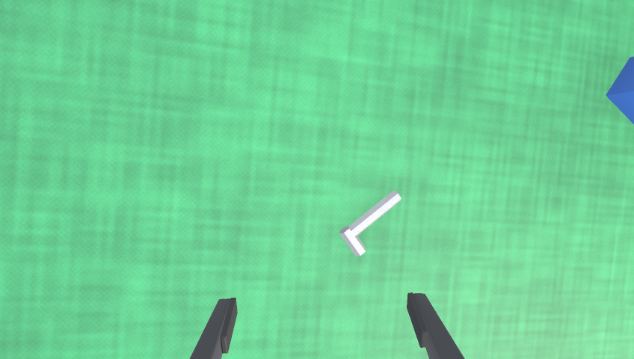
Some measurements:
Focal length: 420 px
The picture puts the hex key near <366, 221> at a depth of 0.215 m.
The estimated depth of the spot at <508, 4> from the camera is 0.236 m.
Of the spot at <497, 256> and the spot at <192, 341>, the one nearer the lens is the spot at <192, 341>.
Out of the spot at <192, 1> and the spot at <467, 129>, closest to the camera is the spot at <192, 1>.
Measured from the camera, the spot at <562, 304> is 0.259 m away.
Along the camera's viewing axis, the spot at <375, 252> is 0.224 m out.
